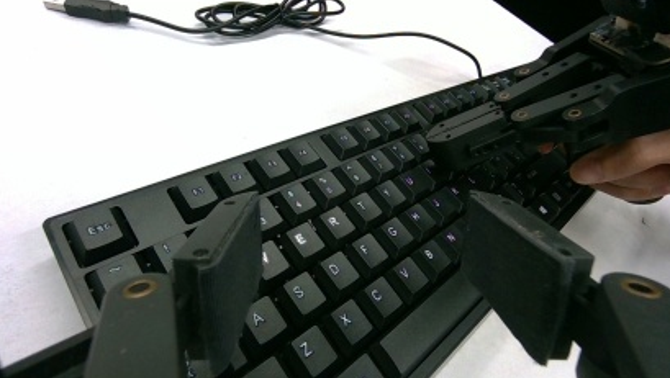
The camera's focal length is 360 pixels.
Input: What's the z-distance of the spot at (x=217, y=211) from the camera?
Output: That's 3.4 in.
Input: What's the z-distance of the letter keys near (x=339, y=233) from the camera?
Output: That's 6.3 in.
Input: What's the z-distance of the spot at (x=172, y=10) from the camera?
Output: That's 10.4 in.
